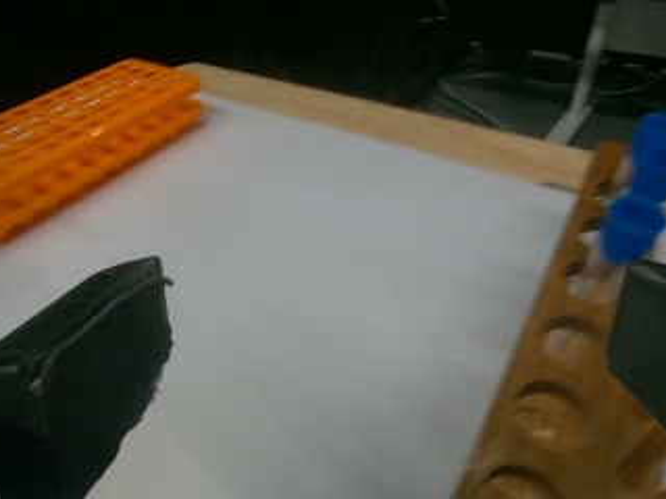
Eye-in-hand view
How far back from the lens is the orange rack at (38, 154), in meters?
The orange rack at (38, 154) sits about 0.362m away.
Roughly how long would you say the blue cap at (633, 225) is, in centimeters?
It's 2.2cm long.
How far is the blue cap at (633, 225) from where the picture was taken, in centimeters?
The depth is 13.8cm.
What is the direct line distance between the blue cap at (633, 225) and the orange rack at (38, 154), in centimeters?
I'd say 40.8cm.
